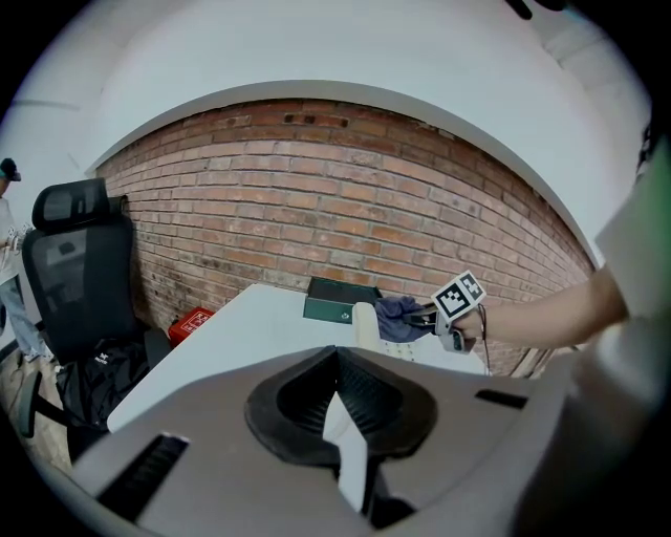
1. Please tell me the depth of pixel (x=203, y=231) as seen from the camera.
~55.3 centimeters
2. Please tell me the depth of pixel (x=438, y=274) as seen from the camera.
~56.2 centimeters
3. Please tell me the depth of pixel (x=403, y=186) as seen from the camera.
~47.8 centimeters
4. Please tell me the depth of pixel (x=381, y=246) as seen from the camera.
~54.3 centimeters
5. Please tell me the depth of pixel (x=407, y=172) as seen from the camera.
~46.3 centimeters
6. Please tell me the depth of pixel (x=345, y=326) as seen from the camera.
~45.6 centimeters
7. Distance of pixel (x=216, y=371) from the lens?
~23.2 centimeters
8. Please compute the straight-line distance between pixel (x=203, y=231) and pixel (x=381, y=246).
~72.7 centimeters
